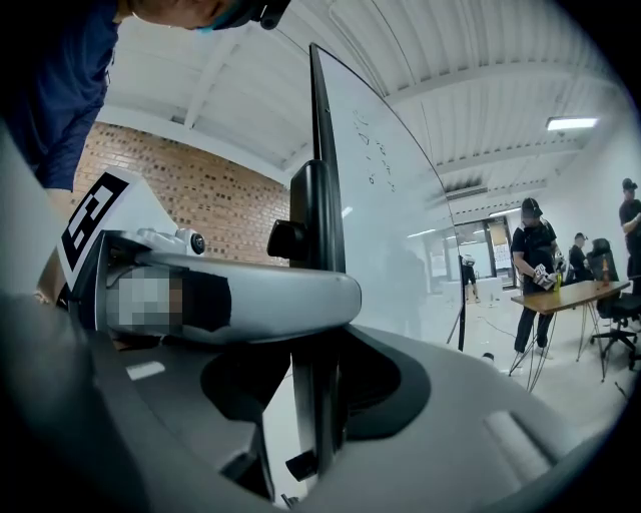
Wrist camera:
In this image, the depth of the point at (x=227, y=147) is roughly 1.32 metres.
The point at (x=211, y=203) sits 1.19 metres from the camera.
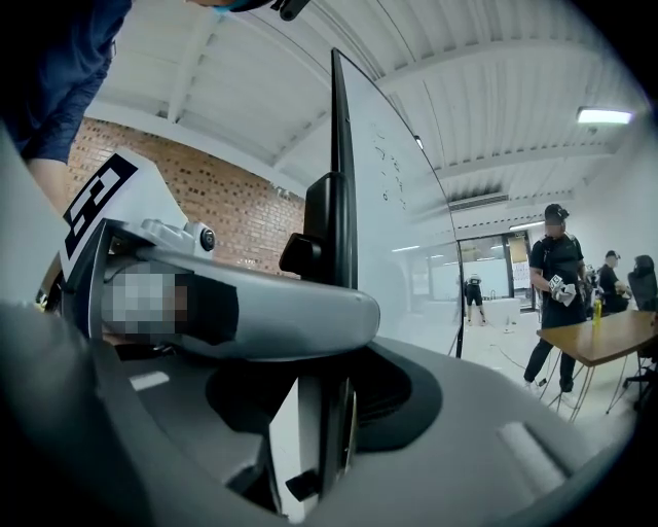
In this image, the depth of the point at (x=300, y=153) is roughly 1.72 metres.
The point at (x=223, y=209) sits 1.28 metres from the camera.
